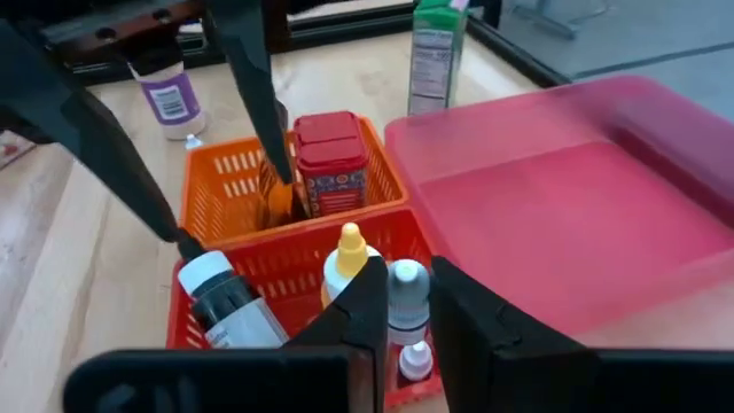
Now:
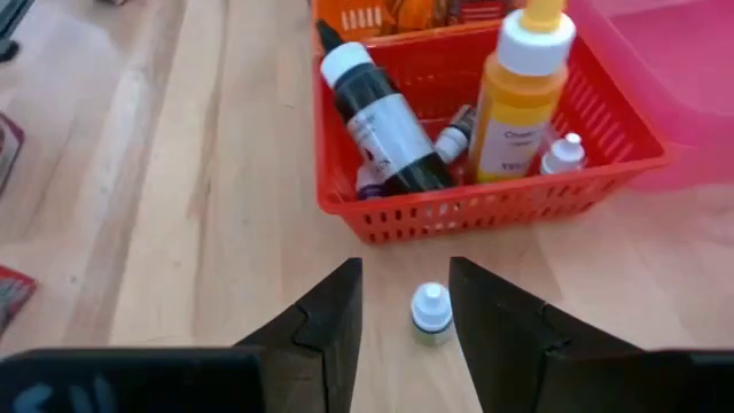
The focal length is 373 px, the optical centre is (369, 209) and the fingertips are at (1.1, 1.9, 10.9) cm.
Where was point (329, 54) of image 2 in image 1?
[189, 264]
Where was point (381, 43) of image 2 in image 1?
[242, 242]
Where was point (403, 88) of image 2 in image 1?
[269, 276]
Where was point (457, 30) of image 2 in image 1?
[311, 224]
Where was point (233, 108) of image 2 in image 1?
[109, 286]
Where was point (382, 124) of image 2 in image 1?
[237, 336]
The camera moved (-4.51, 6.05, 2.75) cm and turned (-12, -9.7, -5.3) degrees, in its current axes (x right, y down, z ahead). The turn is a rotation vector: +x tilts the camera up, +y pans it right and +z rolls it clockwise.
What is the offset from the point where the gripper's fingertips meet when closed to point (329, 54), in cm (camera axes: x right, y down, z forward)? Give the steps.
Match in image 1: (189, 264)
Lens distortion: small
With the camera's turn undone = (189, 264) rotated by (12, 9.7, 5.3) degrees = (262, 171)
Parallax in y = 171 − 54 = 117 px
Pixels from centre = 171 − 209 = -38 px
Depth = (focal length × move down − pixels from centre × move ahead) / parallax = (373 × 6.05 − (-38) × 2.75) / 117 = (2256.65 − (-104.5)) / 117 = 2361.15 / 117 = 20.2 cm
Right of the camera = (x − centre x) × depth / focal length = (329 − 369) × 20.2 / 373 = -2.2 cm
Down from the camera = (y − centre y) × depth / focal length = (54 − 209) × 20.2 / 373 = -8.4 cm
From the fingertips = (right, down, depth) − fingertips = (-2.2, -8.4, 20.2) − (1.1, 1.9, 10.9) = (-3.3, -10.3, 9.3) cm
Between the fingers? no
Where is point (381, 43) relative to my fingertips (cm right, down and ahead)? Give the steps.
Match in image 1: (242, 242)
Lens distortion: small
With the camera's turn undone = (242, 242) rotated by (12, 9.7, 5.3) degrees = (310, 155)
Parallax in y = 155 − 43 = 112 px
Pixels from centre = 155 − 209 = -54 px
Depth = (focal length × move down − pixels from centre × move ahead) / parallax = (373 × 6.05 − (-54) × 2.75) / 112 = (2256.65 − (-148.5)) / 112 = 2405.15 / 112 = 21.5 cm
Right of the camera = (x − centre x) × depth / focal length = (381 − 369) × 21.5 / 373 = 0.7 cm
Down from the camera = (y − centre y) × depth / focal length = (43 − 209) × 21.5 / 373 = -9.6 cm
From the fingertips = (right, down, depth) − fingertips = (0.7, -9.6, 21.5) − (1.1, 1.9, 10.9) = (-0.4, -11.5, 10.6) cm
Between the fingers? no
